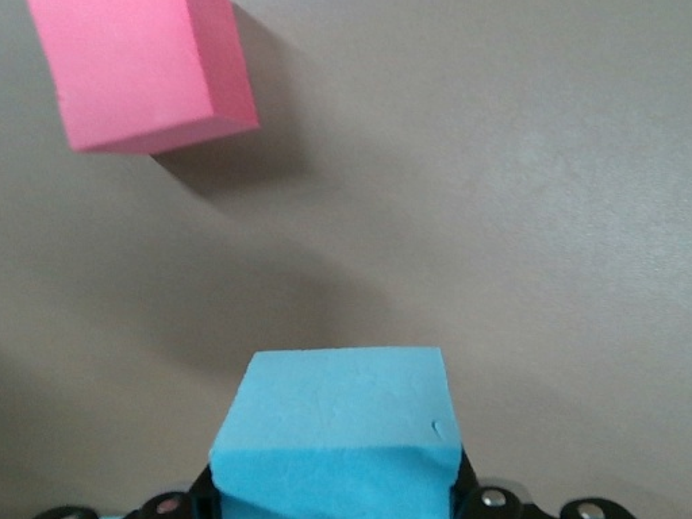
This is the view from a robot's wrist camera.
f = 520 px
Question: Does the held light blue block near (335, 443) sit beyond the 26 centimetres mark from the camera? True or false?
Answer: False

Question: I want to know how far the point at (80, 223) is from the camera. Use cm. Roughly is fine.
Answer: Approximately 27 centimetres

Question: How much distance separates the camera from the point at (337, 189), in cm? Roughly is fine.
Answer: Approximately 25 centimetres

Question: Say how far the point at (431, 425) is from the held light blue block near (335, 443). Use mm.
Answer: Approximately 24 millimetres

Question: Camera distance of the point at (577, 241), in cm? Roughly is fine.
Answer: Approximately 24 centimetres

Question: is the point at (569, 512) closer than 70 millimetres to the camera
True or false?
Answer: False

